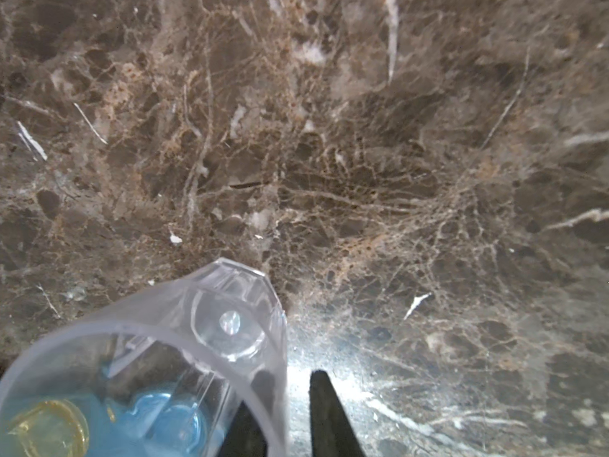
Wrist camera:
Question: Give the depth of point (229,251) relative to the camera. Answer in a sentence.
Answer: It's about 6.2 inches away.

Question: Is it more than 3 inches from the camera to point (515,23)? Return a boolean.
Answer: True

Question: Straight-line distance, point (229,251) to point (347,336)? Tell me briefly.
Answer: 3.1 inches

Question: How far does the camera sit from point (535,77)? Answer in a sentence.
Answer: Point (535,77) sits about 5.0 inches away.

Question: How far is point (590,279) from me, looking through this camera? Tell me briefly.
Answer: About 5.4 inches.

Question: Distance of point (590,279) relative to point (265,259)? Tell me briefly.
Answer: Just about 6.1 inches.

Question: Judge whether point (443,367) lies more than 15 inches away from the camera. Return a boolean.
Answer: False

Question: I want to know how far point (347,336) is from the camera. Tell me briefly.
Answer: Estimated at 6.2 inches.

